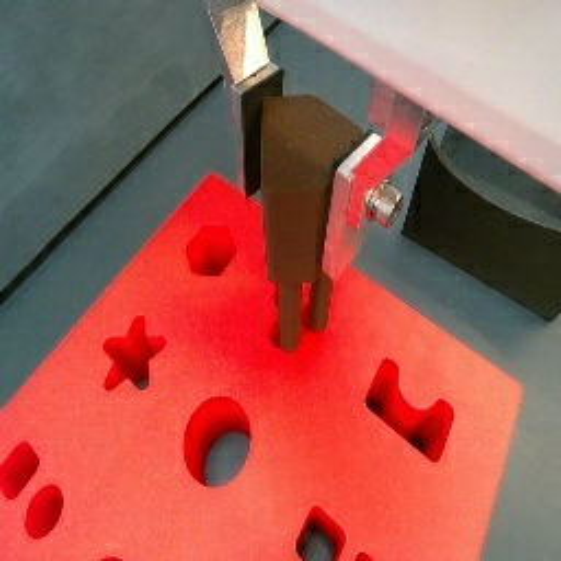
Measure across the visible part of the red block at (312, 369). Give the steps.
Actual size ≈ 26.0 cm
Opposite edges: (38, 369), (496, 369)
Size in pixels = 496 − 38 = 458 px
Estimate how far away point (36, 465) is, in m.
0.193
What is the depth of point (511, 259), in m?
0.241
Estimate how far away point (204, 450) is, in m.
0.208
